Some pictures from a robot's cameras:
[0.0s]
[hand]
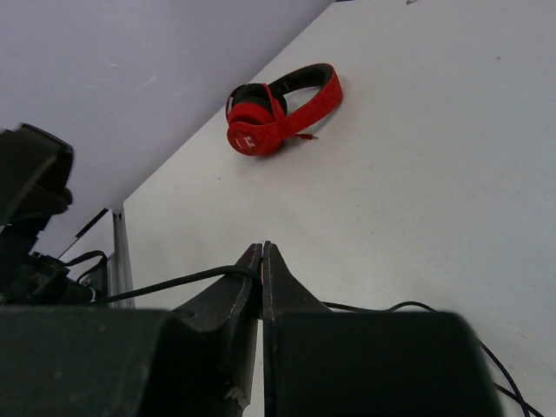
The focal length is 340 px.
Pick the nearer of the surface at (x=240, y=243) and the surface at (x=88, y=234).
Going with the surface at (x=240, y=243).
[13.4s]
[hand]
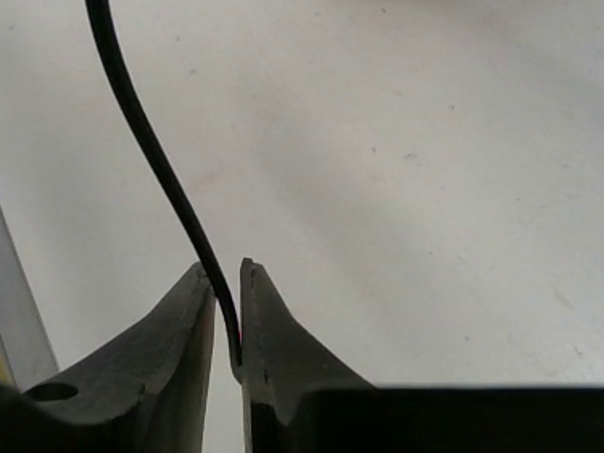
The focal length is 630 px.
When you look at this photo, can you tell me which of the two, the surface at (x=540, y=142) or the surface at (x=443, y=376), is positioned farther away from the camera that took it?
The surface at (x=540, y=142), I'd say.
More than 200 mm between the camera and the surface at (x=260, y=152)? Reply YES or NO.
YES.
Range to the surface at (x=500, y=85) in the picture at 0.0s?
Looks like 343 mm.
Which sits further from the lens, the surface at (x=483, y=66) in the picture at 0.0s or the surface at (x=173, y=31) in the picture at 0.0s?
It would be the surface at (x=173, y=31) in the picture at 0.0s.
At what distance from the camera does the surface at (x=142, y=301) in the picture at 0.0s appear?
I'd say 483 mm.
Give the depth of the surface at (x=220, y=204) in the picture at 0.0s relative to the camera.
The camera is 521 mm from the surface at (x=220, y=204) in the picture at 0.0s.
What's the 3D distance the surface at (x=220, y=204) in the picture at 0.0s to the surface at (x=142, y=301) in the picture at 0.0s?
Best guess: 179 mm.
